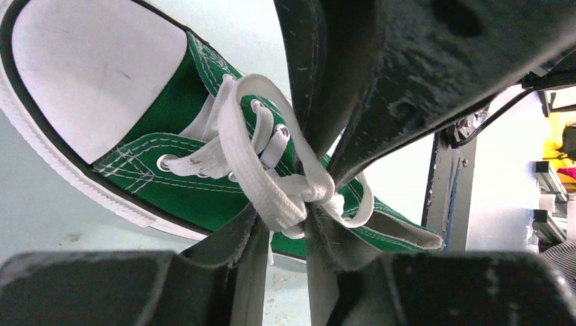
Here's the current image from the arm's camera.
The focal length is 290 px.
Hey, which is nearer the camera, the point at (96, 264) or the point at (181, 142)?

the point at (96, 264)

Note to self: check how much farther the point at (205, 100) is from the camera than the point at (553, 37).

10.2 cm

How far is the point at (142, 233) away from the point at (41, 120)?

7.3 cm

Does the point at (162, 109) sit beyond the 30 cm mark from the camera?

no

Looking at this photo, is the point at (41, 120) farther from the camera than the point at (142, 233)?

no

Say how far the point at (205, 100) is from the point at (162, 109).

2.0 cm

how far between the point at (181, 142) and the point at (96, 264)

9.5 cm

